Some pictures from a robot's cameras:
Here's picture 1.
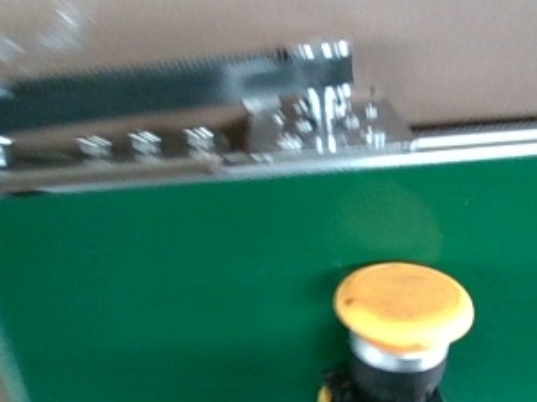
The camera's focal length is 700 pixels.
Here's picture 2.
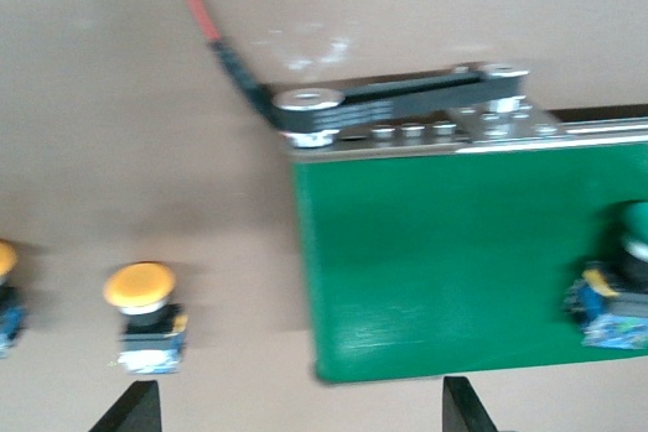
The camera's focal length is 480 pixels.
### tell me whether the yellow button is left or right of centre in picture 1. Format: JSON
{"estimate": "right"}

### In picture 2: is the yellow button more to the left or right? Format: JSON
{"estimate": "left"}

